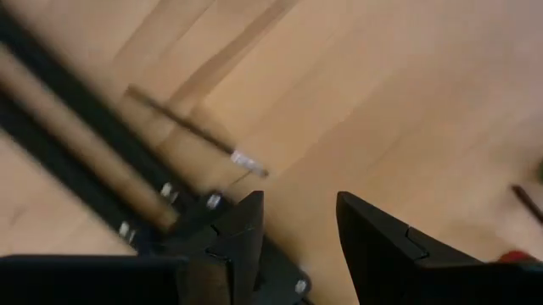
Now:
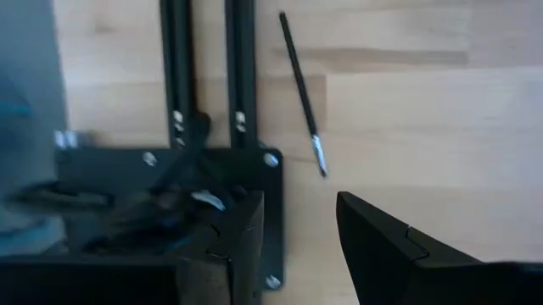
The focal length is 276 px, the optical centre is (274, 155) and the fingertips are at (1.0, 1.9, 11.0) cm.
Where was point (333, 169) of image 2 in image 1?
[269, 164]
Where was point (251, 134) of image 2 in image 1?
[183, 192]
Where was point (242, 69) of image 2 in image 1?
[134, 155]
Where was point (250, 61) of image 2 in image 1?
[135, 144]
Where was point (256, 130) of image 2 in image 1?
[187, 186]
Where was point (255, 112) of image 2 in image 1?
[173, 174]
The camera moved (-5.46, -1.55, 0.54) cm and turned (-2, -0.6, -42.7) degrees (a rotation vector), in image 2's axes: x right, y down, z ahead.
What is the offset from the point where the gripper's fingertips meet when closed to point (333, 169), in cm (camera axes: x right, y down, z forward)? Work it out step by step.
Match in image 1: (269, 164)
Lens distortion: small
Without the rotation = (269, 164) rotated by (2, 0.6, 42.7) degrees = (270, 150)
Shift in x = 270 - 333 = -63 px
Pixels from centre = 270 - 274 = -4 px
Depth = (focal length · move right - pixels from centre · move ahead) / shift = (276 · (-5.46) - (-4) · 0.54) / (-63) = (-1506.96 - (-2.16)) / (-63) = -1504.8 / (-63) = 23.9 cm
Right of the camera = (x - centre x) · depth / focal length = (333 - 274) · 23.9 / 276 = 5.1 cm
Down from the camera = (y - centre y) · depth / focal length = (169 - 155) · 23.9 / 276 = 1.2 cm
Offset = (right, down, depth) - fingertips = (5.1, 1.2, 23.9) - (1.0, 1.9, 11.0) = (4.1, -0.7, 12.9) cm
If I closed now, would that point be between the fingertips? no
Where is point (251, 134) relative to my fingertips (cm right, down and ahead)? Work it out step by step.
Match in image 1: (183, 192)
Lens distortion: small
Without the rotation = (183, 192) rotated by (2, 0.6, 42.7) degrees = (188, 113)
Shift in x = 188 - 251 = -63 px
Pixels from centre = 188 - 274 = -86 px
Depth = (focal length · move right - pixels from centre · move ahead) / shift = (276 · (-5.46) - (-86) · 0.54) / (-63) = (-1506.96 - (-46.44)) / (-63) = -1460.52 / (-63) = 23.2 cm
Right of the camera = (x - centre x) · depth / focal length = (251 - 274) · 23.2 / 276 = -1.9 cm
Down from the camera = (y - centre y) · depth / focal length = (134 - 155) · 23.2 / 276 = -1.8 cm
Offset = (right, down, depth) - fingertips = (-1.9, -1.8, 23.2) - (1.0, 1.9, 11.0) = (-2.9, -3.7, 12.2) cm
If I closed now, would that point be between the fingertips? no
